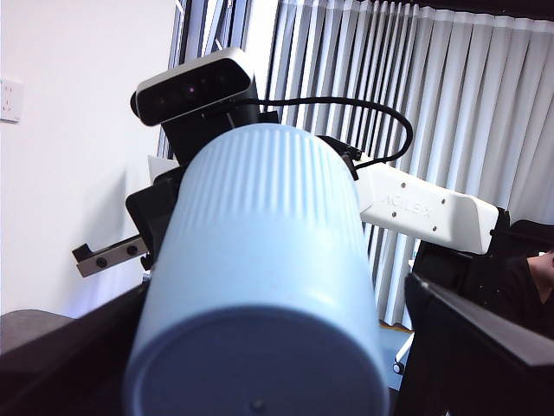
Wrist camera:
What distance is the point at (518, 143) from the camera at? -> 136 inches.
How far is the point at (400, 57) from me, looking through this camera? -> 140 inches.
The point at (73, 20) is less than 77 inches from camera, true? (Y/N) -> Y.
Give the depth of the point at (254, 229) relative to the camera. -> 4 inches.
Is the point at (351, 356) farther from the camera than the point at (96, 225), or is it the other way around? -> The point at (96, 225).
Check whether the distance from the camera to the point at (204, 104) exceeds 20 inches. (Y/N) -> N.
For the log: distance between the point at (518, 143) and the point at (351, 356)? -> 157 inches.
